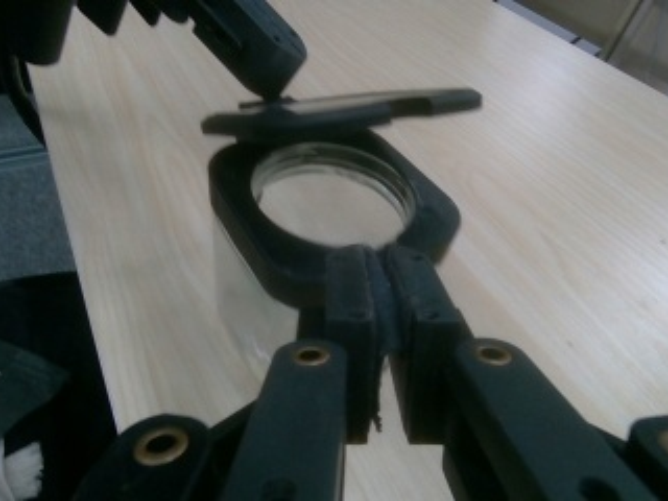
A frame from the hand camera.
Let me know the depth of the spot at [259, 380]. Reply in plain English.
Estimated at 19.1 cm.
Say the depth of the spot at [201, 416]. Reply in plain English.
Around 17.7 cm.
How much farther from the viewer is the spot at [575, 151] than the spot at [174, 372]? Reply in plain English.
It's 18.5 cm farther away.
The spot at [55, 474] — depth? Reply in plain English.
23.6 cm or so.
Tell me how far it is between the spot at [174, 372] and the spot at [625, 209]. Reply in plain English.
Somewhere around 31.9 cm.
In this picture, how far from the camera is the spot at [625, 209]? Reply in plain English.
Roughly 32.6 cm from the viewpoint.
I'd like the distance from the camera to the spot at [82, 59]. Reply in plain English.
About 34.6 cm.
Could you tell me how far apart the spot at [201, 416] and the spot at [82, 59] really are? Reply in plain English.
It's about 30.7 cm.
